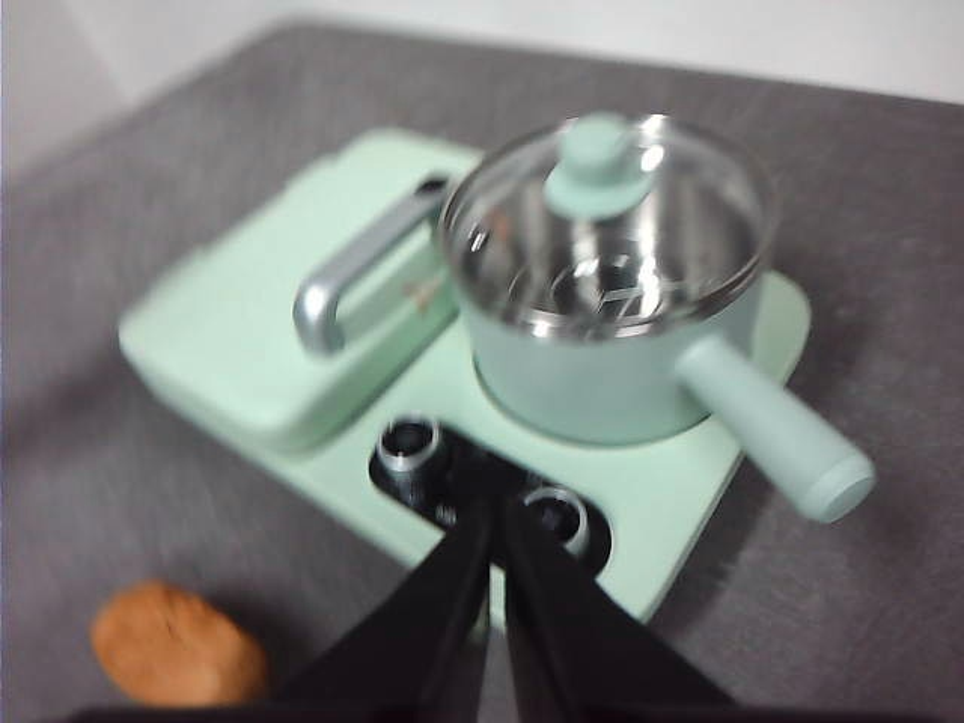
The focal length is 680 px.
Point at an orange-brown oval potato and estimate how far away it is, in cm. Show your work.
Location: (166, 646)
Endpoints: (92, 643), (258, 643)
Apparent span = 258 - 92 = 166 px
Physical span ~ 8.4 cm
Depth = focal length * physical span / apparent span = 680 * 8.4 / 166 = 34.4 cm
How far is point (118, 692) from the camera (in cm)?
35.6
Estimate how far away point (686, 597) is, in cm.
34.4
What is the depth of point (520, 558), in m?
0.097
